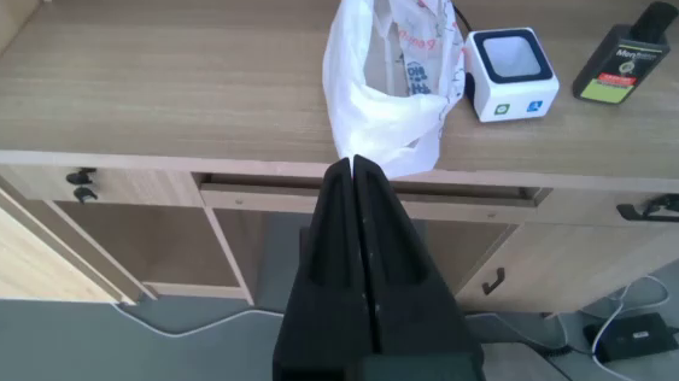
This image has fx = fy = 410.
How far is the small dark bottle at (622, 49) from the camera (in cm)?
52.5
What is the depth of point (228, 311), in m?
1.116
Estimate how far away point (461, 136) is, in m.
0.534
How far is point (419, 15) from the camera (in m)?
0.626
